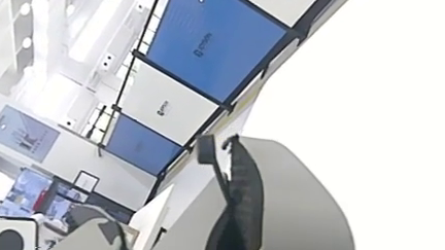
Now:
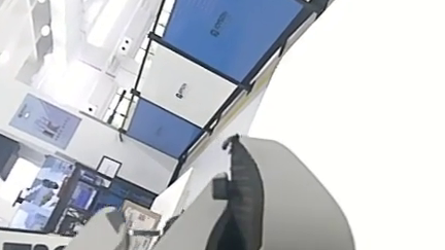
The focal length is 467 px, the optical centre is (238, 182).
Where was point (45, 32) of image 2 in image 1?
[27, 44]
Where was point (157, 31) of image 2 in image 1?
[141, 49]
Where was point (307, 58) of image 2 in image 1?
[290, 81]
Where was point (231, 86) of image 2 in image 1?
[212, 106]
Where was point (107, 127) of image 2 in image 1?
[86, 141]
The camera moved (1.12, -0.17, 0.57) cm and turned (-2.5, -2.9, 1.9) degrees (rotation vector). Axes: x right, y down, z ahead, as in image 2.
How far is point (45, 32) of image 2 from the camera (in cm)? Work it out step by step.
In image 1: (27, 44)
Lens distortion: small
Corrected for the turn = (27, 44) rotated by (2.5, 2.9, -1.9) degrees = (48, 31)
Parallax in x = 48 - 45 = 3 px, too small to triangulate
Depth by eye: about 640.2 cm
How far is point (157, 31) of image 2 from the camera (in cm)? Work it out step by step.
In image 1: (141, 49)
Lens distortion: small
Corrected for the turn = (141, 49) rotated by (2.5, 2.9, -1.9) degrees = (160, 31)
Parallax in x = 160 - 157 = 3 px, too small to triangulate
Depth by eye: about 429.0 cm
